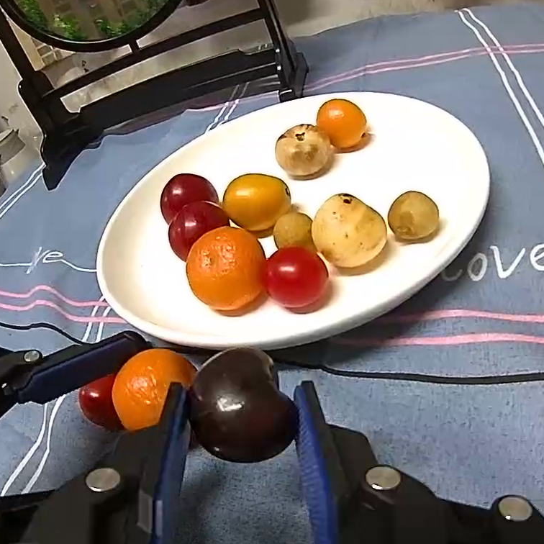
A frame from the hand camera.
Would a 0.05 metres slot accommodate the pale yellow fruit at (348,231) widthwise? Yes
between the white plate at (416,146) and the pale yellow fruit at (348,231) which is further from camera The white plate
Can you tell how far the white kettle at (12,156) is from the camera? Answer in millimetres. 992 millimetres
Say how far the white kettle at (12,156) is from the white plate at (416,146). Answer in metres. 1.035 metres
